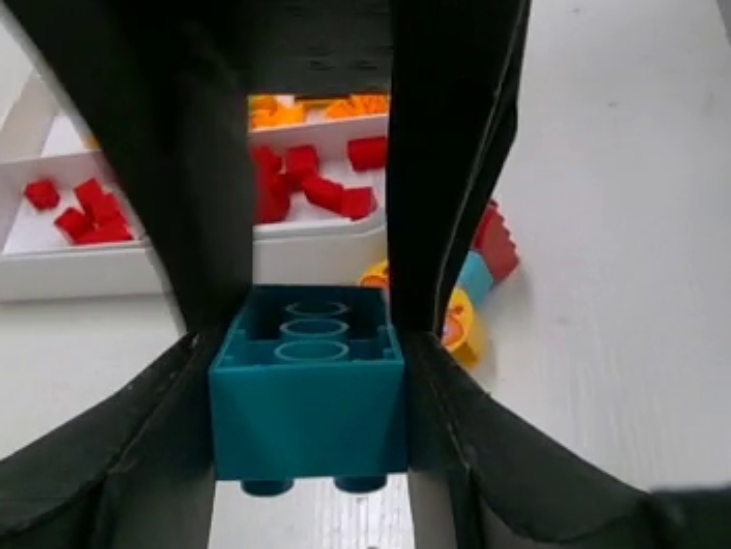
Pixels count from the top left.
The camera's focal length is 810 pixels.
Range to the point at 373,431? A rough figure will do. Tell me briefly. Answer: Roughly 13 centimetres.
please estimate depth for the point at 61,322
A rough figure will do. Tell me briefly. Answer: Approximately 47 centimetres.
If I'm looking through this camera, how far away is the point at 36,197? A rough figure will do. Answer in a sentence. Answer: It's roughly 51 centimetres from the lens.
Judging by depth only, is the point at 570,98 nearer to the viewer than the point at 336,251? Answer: no
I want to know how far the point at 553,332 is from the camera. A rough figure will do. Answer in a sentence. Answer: The depth is 40 centimetres.
